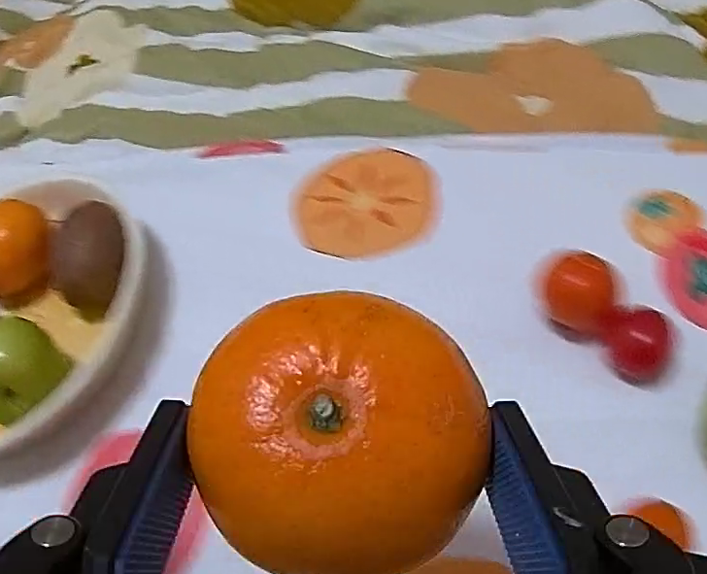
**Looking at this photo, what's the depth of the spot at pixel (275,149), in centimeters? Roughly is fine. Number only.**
40

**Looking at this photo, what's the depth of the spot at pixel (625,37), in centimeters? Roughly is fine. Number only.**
63

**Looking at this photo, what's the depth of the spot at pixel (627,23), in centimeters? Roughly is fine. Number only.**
64

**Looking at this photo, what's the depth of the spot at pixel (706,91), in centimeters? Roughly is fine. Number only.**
58

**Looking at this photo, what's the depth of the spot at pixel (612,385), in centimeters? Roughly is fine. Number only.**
25

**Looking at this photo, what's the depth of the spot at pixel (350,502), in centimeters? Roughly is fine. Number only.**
9

